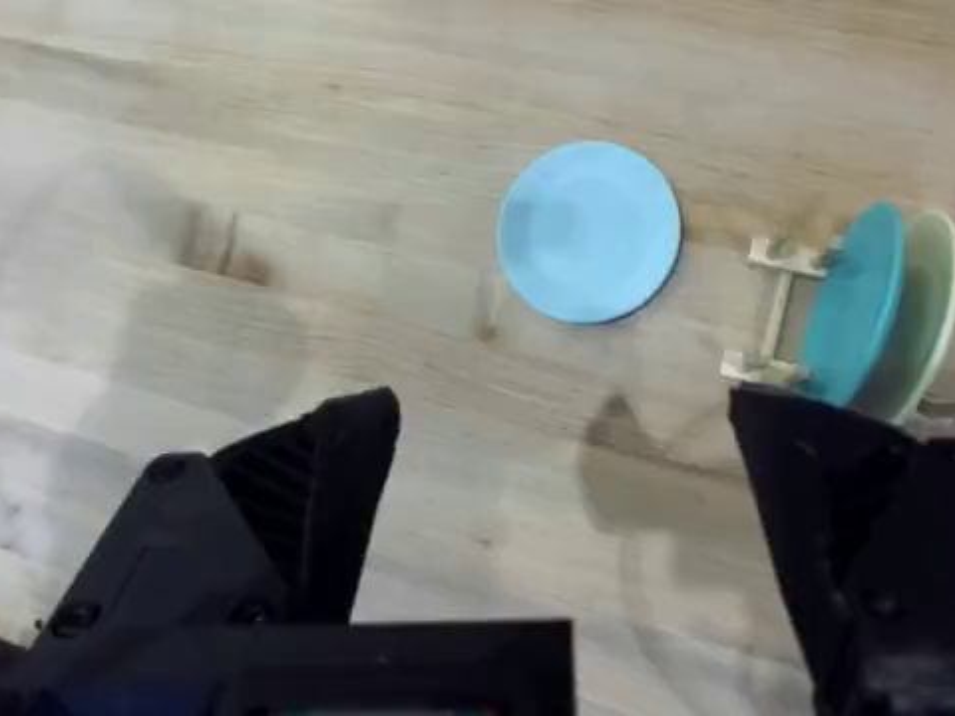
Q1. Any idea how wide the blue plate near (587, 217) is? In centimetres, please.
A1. 11.3

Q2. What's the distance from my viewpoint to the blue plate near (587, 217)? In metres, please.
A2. 0.453

